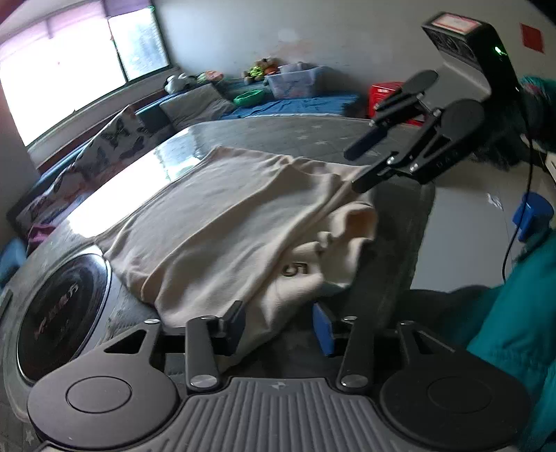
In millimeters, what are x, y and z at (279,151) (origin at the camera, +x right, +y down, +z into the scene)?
(1, -155, 408)

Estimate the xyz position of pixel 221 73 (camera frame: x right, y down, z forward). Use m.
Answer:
(-0.603, -1.796, 2.225)

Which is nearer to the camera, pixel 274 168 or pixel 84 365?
pixel 84 365

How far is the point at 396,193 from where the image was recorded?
262 mm

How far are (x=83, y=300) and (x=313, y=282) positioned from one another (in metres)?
0.282

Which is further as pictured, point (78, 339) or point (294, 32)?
point (294, 32)

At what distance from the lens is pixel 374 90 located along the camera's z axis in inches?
49.90

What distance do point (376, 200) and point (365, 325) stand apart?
0.648ft

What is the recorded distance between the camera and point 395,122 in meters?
0.217

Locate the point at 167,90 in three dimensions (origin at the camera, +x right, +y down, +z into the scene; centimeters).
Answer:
(-109.3, -149.8, 201.2)

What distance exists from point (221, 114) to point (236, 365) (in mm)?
2218

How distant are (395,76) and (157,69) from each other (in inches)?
100.89

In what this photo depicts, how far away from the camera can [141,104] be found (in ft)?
6.609

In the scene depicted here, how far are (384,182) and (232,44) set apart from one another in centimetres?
255.5

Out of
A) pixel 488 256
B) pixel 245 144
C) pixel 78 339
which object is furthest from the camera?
pixel 488 256

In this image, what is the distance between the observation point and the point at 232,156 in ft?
1.373

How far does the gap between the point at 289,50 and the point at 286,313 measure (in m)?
2.341

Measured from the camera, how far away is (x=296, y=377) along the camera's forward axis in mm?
148

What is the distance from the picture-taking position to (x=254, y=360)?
0.161m

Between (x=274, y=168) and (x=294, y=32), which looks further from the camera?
(x=294, y=32)

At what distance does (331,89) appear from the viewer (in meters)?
1.866

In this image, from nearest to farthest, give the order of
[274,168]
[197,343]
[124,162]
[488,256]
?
[197,343] < [274,168] < [488,256] < [124,162]

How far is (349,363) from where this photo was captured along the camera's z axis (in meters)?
0.069
